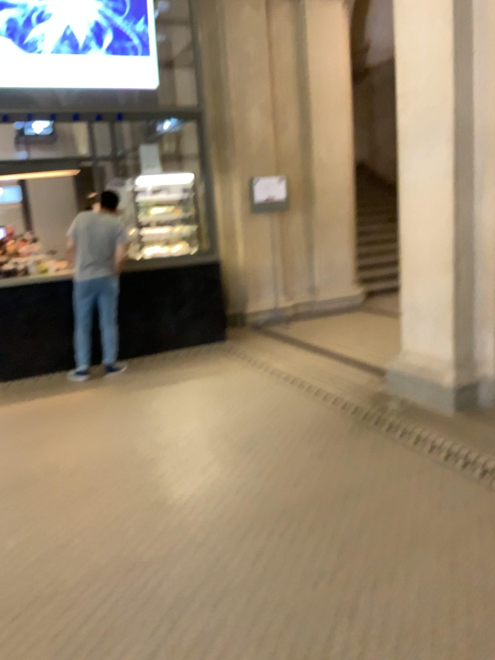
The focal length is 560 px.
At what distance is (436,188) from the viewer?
3.72 meters

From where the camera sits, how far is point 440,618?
1958 mm

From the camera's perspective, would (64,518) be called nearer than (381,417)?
Yes

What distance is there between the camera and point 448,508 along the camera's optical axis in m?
2.65

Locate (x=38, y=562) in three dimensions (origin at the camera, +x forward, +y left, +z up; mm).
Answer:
(2457, 928, -1034)

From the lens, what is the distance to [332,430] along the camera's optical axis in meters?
3.65

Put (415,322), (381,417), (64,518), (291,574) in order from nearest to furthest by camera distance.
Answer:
1. (291,574)
2. (64,518)
3. (381,417)
4. (415,322)

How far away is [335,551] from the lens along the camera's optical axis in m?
2.38

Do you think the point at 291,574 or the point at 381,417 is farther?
the point at 381,417

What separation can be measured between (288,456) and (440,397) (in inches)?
49.6

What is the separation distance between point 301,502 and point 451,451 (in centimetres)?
100

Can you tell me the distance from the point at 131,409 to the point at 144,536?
6.02ft

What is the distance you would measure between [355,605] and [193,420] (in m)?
2.16

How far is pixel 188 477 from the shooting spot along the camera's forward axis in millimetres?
3150

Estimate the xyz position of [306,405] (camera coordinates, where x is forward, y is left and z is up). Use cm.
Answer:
(416, -44, -57)

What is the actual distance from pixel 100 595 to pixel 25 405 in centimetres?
279

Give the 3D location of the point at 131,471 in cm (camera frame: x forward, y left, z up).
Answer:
(327, 69, -85)

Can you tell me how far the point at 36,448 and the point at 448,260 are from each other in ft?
9.96

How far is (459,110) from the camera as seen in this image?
11.7ft

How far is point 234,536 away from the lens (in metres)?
2.55

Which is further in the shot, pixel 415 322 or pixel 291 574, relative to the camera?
pixel 415 322

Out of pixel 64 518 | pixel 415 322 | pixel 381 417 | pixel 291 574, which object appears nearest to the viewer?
pixel 291 574

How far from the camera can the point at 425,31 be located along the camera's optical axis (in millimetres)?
3490
